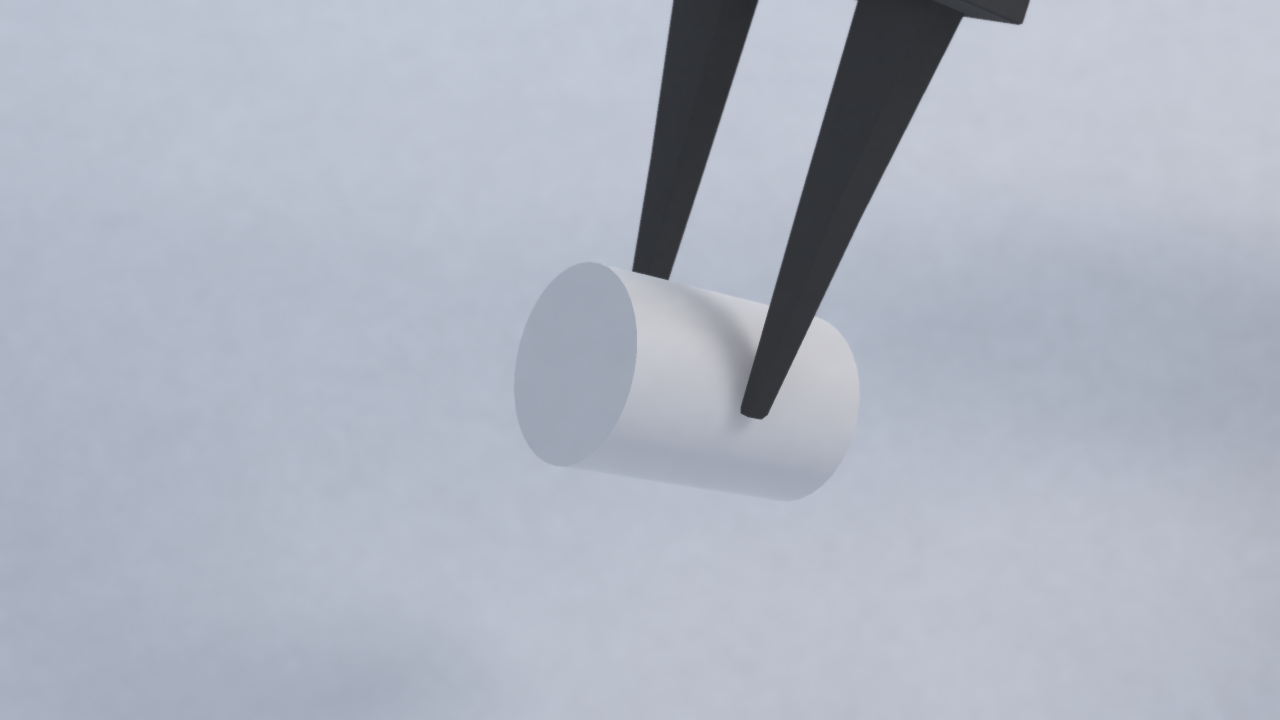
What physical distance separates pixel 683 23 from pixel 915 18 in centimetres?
8.2

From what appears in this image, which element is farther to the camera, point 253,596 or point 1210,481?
point 1210,481

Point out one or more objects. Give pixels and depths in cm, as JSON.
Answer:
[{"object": "cylinder", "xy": [677, 387], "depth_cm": 39.1}]

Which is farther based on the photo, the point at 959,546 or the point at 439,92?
the point at 439,92

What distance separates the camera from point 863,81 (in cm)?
38.4

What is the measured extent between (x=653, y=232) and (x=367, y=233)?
26.7 centimetres

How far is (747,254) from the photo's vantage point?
2.186 feet

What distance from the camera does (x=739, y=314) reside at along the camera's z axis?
0.411 meters

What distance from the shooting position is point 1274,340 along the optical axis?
618 mm

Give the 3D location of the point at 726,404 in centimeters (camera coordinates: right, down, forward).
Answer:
(2.0, 1.0, 40.0)

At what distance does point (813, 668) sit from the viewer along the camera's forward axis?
491 mm

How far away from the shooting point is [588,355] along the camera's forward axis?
0.398m

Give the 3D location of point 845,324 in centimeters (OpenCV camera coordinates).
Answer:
(7.4, -1.3, 62.8)

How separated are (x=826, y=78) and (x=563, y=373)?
414 mm

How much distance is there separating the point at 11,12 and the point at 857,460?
510 mm

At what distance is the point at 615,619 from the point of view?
1.664 ft

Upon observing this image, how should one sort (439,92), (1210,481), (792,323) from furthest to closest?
(439,92), (1210,481), (792,323)

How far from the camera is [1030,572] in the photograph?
52.2 centimetres
